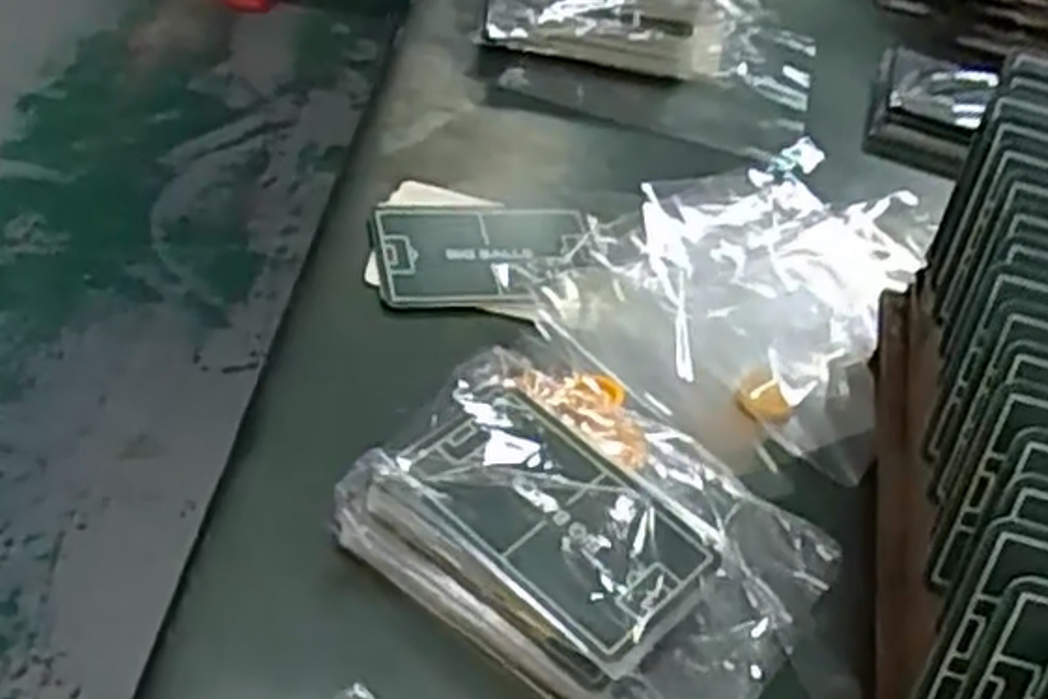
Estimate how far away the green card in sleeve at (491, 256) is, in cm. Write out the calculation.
Endpoints: (369, 226), (586, 232)
Real size ≈ 8.0 cm
Size in pixels = √((586 − 369)² + (232 − 226)²) = 217 px
Focal length ≈ 1170 px
Depth = focal length × real size ÷ size in pixels = 1170 × 8.0 ÷ 217 = 43.1 cm
